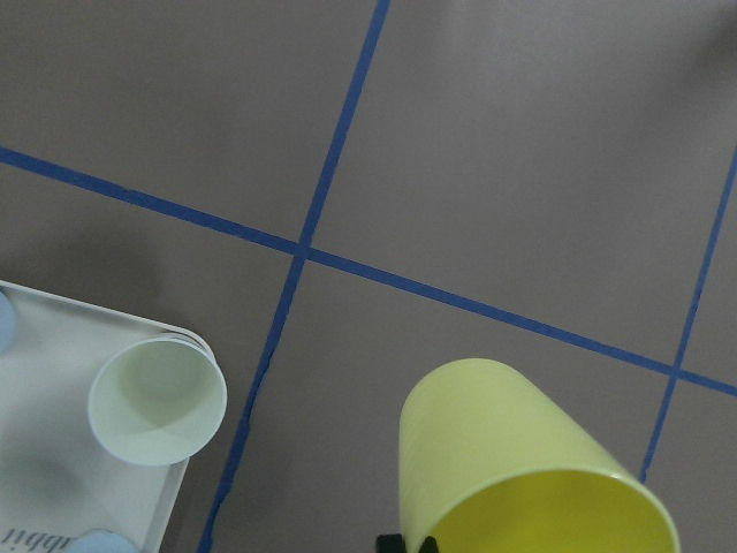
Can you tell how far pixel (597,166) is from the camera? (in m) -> around 0.495 m
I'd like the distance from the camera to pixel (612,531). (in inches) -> around 6.9 in
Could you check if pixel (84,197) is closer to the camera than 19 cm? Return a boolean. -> false
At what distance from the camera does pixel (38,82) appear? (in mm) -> around 359 mm
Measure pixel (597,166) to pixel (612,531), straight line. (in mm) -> around 393 mm
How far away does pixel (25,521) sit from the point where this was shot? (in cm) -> around 37.3 cm
